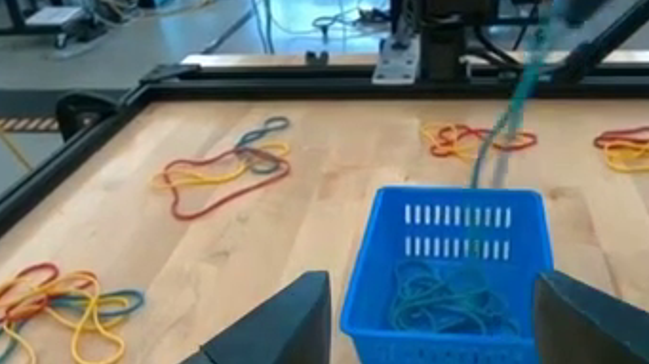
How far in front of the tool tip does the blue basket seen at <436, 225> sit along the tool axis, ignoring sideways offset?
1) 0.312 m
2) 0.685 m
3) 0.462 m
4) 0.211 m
1)
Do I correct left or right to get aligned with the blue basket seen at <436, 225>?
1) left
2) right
2)
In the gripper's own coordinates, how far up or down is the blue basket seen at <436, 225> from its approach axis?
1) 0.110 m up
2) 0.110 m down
2)
